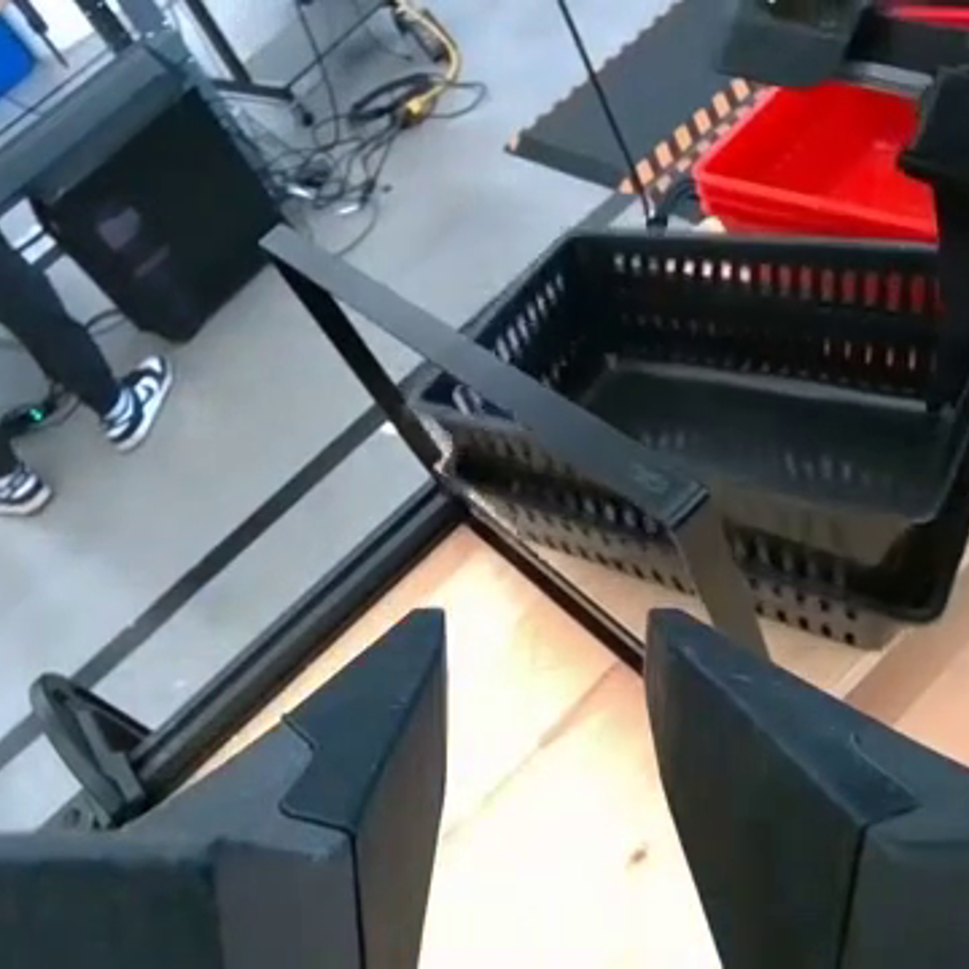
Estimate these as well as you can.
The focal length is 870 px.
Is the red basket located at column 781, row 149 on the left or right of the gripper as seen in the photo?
right
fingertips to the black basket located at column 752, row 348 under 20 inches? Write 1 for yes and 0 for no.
1
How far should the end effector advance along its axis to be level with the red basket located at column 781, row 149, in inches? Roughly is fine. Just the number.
12
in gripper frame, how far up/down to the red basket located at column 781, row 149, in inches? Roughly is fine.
3 up
